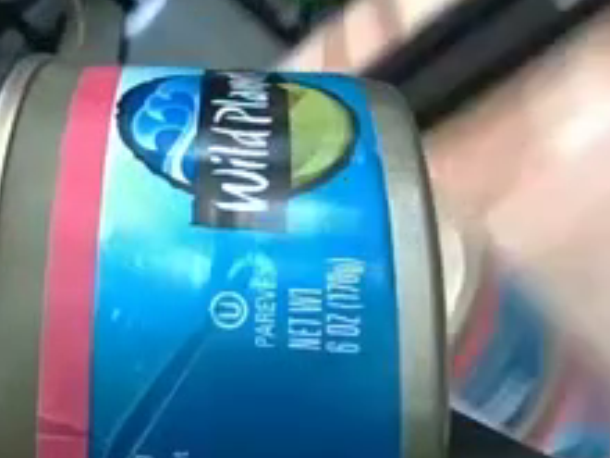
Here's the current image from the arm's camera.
- distance from camera to point (151, 362)?
- 3.1 in
- For this image, is the camera closer to point (323, 242) or not, when compared with point (497, 348)?
- yes
- Do you think point (334, 87) or point (364, 439) is closer to the camera?
- point (364, 439)
